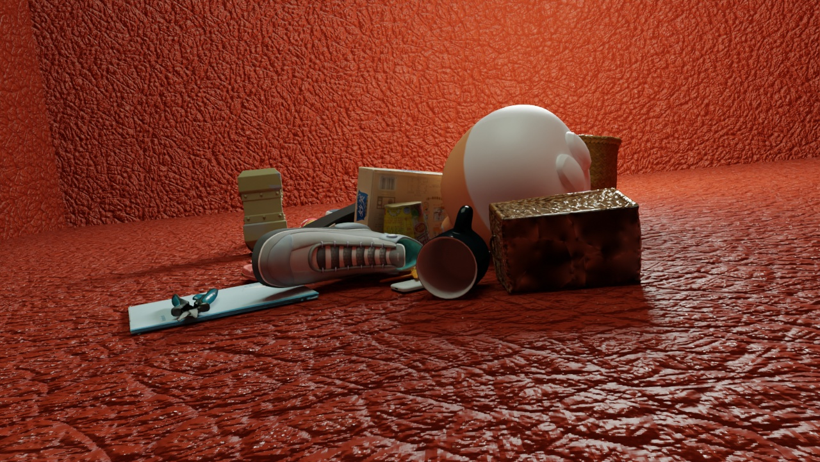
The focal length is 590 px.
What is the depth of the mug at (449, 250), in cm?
80.7
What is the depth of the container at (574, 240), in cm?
80.6
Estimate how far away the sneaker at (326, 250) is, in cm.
89.1
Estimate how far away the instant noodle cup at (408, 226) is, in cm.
104.3
